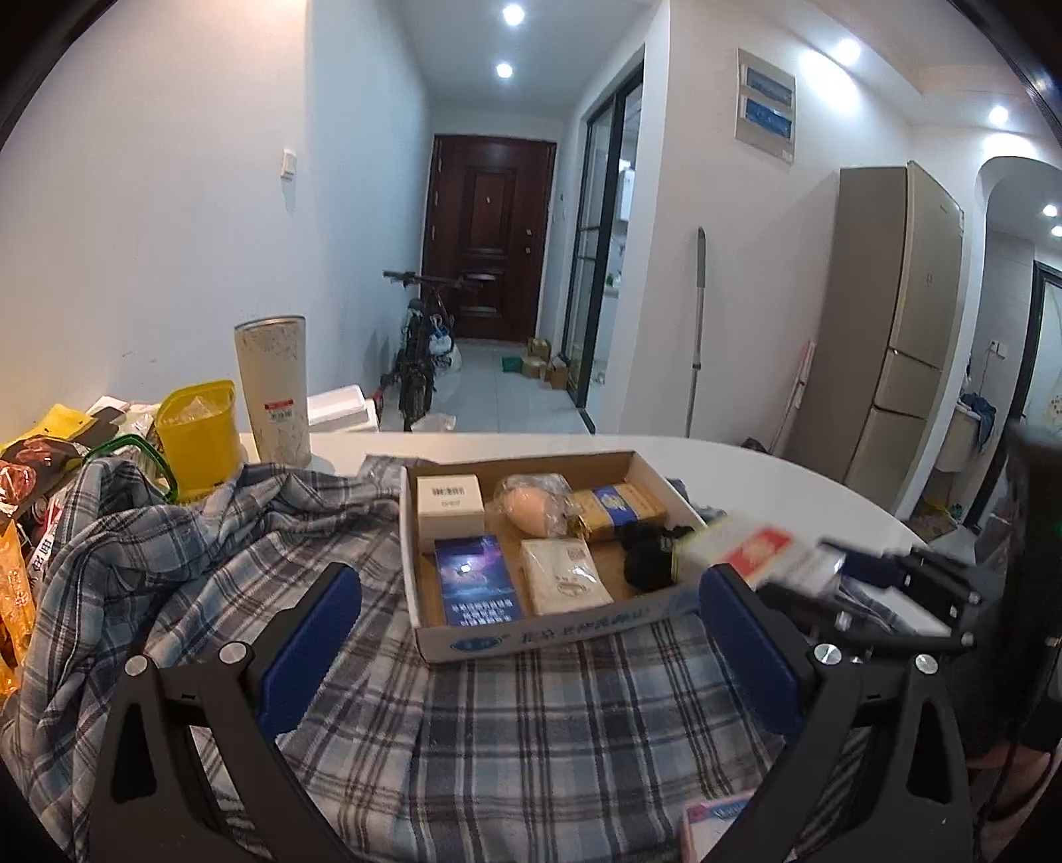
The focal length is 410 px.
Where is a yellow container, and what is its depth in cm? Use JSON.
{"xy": [197, 441], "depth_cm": 32.3}
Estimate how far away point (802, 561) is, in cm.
17.4
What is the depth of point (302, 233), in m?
1.134
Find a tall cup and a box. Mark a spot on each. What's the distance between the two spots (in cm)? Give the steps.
Tall cup: pixel (271, 346), depth ≈ 33.8 cm
Box: pixel (448, 502), depth ≈ 31.3 cm
Gap in the image plane ≈ 24.2 cm
Depth gap = 33.8 − 31.3 = 2.5 cm
Straight-line distance = √(gap in the image plane² + depth gap²) = √(24.2² + 2.5²) = 24.3 cm
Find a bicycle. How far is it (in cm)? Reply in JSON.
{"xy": [429, 318], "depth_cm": 237.8}
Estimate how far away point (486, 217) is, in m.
3.587
